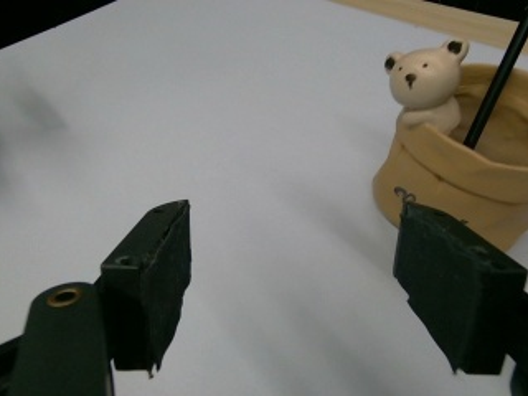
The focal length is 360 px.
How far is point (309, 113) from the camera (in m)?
0.291
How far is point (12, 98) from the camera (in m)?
0.394
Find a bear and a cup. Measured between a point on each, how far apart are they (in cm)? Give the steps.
Bear: at (424, 78), depth ~ 14.2 cm
Cup: at (487, 169), depth ~ 13.8 cm
Offset in the image plane ~ 4.3 cm
Depth offset = 14.2 - 13.8 = 0.4 cm
Straight-line distance = sqrt(offset in the image plane**2 + depth offset**2) = sqrt(4.3**2 + 0.4**2) = 4.3 cm
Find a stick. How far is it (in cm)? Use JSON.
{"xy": [499, 75], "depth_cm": 16.7}
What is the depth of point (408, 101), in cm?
15.1
